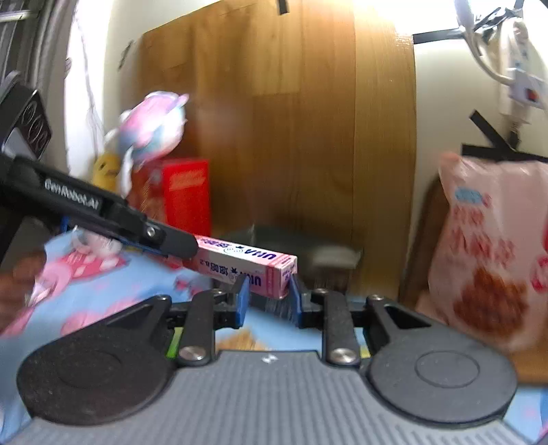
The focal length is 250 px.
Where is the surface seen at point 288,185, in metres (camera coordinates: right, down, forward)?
(0.033, -0.055, 0.398)

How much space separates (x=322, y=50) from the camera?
0.998 ft

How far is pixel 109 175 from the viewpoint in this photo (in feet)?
1.594

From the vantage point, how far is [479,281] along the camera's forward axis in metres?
0.205

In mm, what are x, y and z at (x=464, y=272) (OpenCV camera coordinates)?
(228, 61, 225)

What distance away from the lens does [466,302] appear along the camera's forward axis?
219mm

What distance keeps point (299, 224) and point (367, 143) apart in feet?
0.555

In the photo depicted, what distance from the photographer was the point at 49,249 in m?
0.453

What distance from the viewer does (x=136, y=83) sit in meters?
0.540

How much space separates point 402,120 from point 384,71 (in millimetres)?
71

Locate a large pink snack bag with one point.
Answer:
(493,253)

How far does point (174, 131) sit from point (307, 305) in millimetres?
452

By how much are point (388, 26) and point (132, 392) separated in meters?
0.416

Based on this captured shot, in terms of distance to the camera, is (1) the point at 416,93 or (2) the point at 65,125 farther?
(2) the point at 65,125

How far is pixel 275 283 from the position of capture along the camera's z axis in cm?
14.9

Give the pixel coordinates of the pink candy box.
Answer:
(253, 270)

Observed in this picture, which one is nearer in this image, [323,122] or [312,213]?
[323,122]

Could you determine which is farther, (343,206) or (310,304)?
(343,206)

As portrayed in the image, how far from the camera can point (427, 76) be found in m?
0.251
